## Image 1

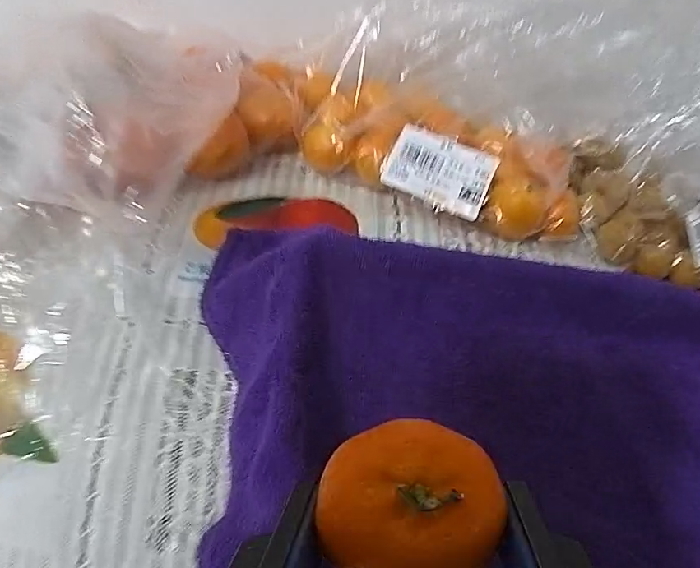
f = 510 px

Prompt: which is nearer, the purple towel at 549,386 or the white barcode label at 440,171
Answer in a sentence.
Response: Of the purple towel at 549,386 and the white barcode label at 440,171, the one in front from the camera's view is the purple towel.

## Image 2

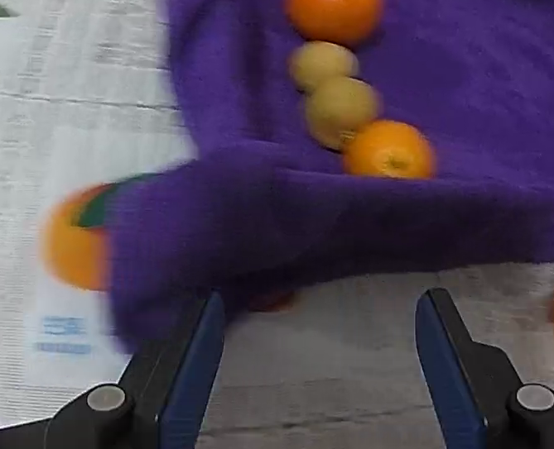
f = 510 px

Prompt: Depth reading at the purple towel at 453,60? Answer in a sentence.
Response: The range from the camera to the purple towel at 453,60 is 25.0cm.

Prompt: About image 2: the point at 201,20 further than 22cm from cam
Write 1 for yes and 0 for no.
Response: 0

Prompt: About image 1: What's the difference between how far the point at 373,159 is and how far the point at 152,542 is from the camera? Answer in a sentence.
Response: The additional distance from the camera to the point at 373,159, beyond the point at 152,542, is 12.3cm.

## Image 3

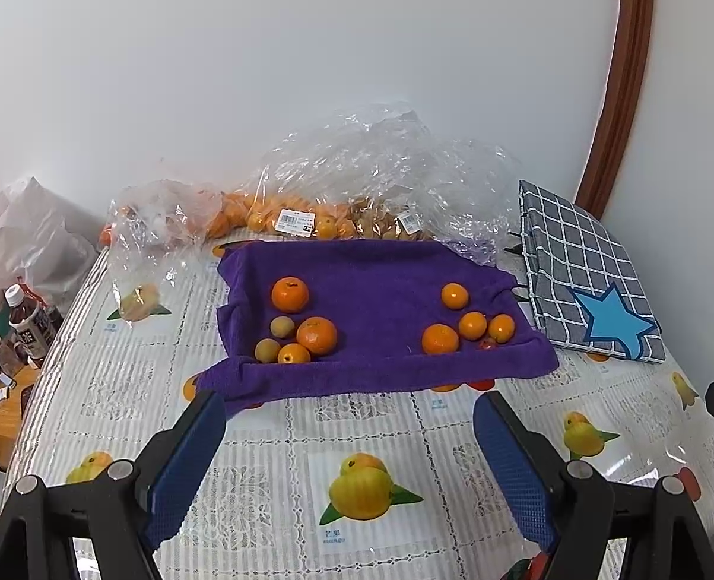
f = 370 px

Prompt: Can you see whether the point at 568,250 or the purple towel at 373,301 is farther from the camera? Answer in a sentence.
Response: Of the pair the point at 568,250 and the purple towel at 373,301, the one farther out is the point at 568,250.

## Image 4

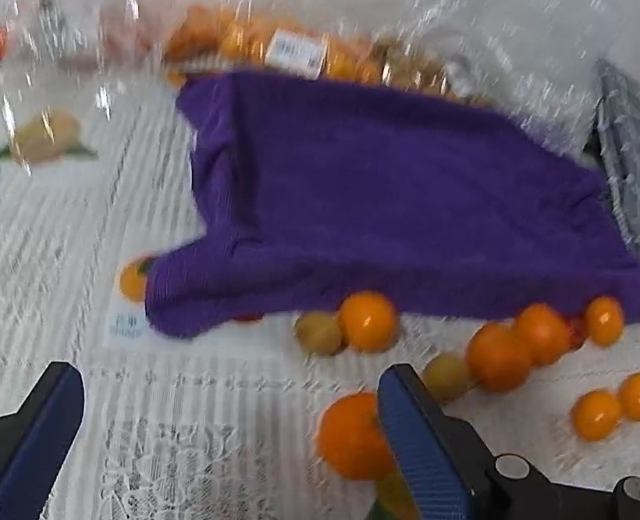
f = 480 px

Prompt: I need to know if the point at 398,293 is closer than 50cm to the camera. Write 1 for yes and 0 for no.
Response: 1

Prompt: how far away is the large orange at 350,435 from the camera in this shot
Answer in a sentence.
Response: The depth of the large orange at 350,435 is 19.7cm.

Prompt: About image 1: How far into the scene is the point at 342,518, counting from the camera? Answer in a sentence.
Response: The point at 342,518 lies at roughly 9.2cm from the camera.

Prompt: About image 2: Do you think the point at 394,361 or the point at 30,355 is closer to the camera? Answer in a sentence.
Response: Between the point at 30,355 and the point at 394,361, the nearer to the camera turns out to be the point at 30,355.

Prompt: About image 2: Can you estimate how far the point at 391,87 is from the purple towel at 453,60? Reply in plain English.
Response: Straight-line distance, the purple towel at 453,60 to the point at 391,87: 5.5cm.

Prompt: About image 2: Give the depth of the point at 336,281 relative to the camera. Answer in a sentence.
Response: Along the camera's viewing axis, the point at 336,281 is 16.9cm out.

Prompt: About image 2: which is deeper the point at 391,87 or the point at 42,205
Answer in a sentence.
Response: Measured from the camera, the farther of the point at 391,87 and the point at 42,205 is the point at 391,87.

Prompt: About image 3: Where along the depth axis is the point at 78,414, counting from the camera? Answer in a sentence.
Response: The estimated depth of the point at 78,414 from the camera is 27.6cm.

